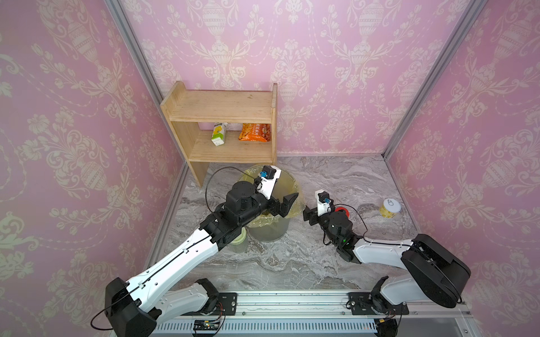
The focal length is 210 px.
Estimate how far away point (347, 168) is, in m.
1.17
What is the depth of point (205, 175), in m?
1.14
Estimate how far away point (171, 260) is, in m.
0.45
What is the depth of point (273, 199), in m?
0.59
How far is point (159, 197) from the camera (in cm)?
100.3
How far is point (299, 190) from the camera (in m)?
0.75
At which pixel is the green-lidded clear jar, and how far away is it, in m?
(240, 245), 0.763 m
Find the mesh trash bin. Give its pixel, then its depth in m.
(268, 226), 0.676 m
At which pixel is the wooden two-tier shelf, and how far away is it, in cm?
(195, 145), 97.9 cm
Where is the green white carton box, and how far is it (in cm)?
(218, 138), 94.1 cm
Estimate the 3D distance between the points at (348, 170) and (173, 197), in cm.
95.9
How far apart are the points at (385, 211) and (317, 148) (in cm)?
49.7
